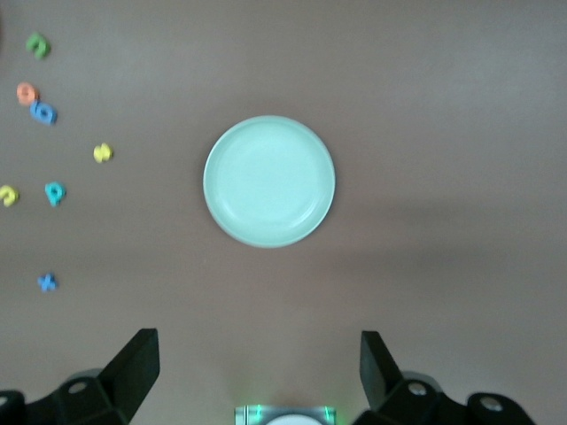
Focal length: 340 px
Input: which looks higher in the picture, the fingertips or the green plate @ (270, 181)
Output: In the picture, the green plate @ (270, 181) appears higher than the fingertips.
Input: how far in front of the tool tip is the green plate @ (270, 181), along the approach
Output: 0.386 meters or so.
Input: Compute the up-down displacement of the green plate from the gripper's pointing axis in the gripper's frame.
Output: I'd say 0.067 meters up.
